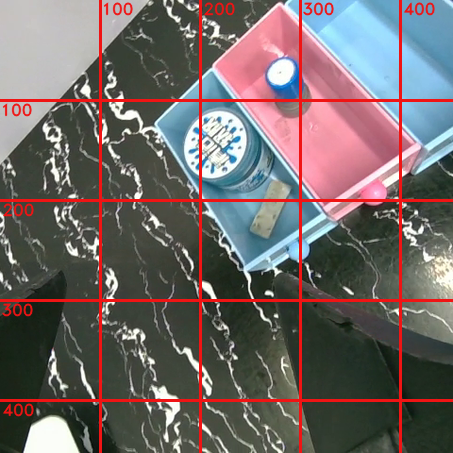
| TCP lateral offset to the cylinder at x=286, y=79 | right 0.09 metres |
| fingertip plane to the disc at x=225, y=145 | 0.17 metres |
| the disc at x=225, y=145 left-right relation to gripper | right |
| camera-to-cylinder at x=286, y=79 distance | 0.30 metres |
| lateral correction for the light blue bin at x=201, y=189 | right |
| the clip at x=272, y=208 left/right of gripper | right |
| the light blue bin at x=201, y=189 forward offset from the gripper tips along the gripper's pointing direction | 0.16 metres |
